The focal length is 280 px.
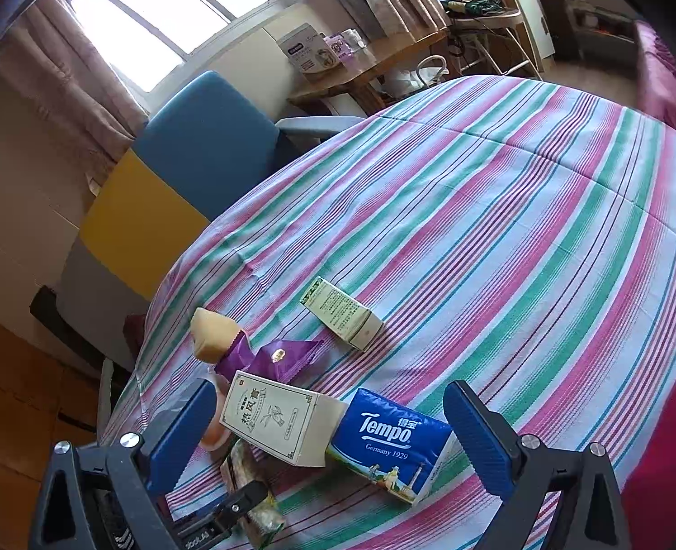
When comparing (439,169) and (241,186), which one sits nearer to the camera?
(439,169)

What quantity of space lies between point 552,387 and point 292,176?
43.5 cm

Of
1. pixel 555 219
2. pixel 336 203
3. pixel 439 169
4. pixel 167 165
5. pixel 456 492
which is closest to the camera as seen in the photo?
pixel 456 492

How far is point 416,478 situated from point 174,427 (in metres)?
0.13

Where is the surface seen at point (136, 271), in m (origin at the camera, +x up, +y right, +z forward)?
(0.027, -0.704, 0.792)

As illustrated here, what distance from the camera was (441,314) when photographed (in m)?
0.20

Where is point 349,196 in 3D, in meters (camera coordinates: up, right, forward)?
(0.102, 0.015, 0.354)

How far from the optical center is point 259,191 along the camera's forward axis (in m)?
0.44

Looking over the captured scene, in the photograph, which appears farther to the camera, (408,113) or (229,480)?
(408,113)

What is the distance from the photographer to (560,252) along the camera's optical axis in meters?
0.17

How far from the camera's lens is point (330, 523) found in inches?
5.70

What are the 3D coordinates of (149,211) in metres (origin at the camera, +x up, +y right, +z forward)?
(0.223, -0.613, 0.747)

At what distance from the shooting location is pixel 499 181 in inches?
9.27

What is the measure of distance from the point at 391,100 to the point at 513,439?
1.00 metres

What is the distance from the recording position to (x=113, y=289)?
776 millimetres

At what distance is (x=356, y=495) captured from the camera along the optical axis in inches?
5.99

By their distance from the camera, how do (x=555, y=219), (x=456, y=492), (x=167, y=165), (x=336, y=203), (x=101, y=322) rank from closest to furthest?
(x=456, y=492), (x=555, y=219), (x=336, y=203), (x=167, y=165), (x=101, y=322)

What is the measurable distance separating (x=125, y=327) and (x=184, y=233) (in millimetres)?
450

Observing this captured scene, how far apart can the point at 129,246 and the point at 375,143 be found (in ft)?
2.80

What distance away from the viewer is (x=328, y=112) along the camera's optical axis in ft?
3.58

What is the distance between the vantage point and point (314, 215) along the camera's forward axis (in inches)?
14.69

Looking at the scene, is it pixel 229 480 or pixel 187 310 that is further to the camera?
pixel 187 310

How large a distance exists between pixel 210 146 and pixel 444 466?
3.108ft
